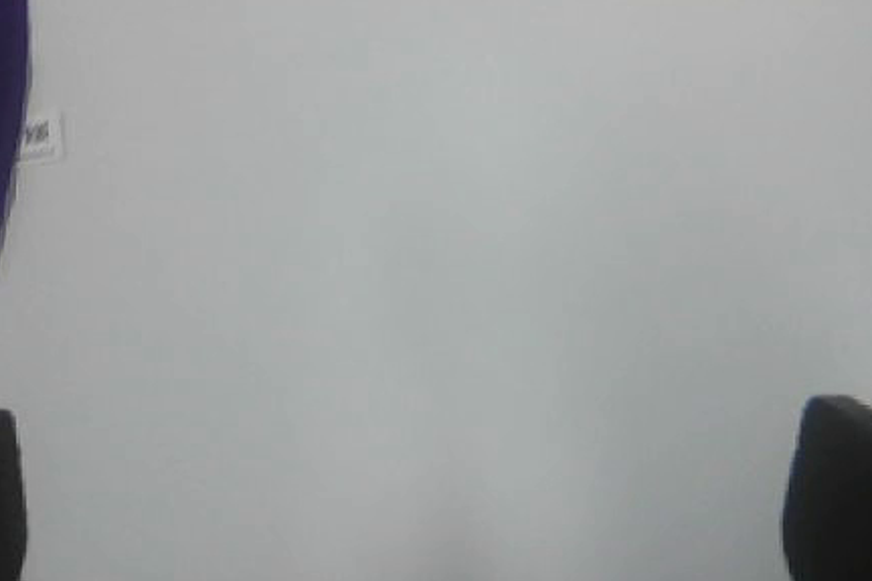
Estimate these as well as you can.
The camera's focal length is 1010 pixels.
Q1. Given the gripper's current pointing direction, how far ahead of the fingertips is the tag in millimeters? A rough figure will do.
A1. 312

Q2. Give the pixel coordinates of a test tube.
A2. Not in this picture

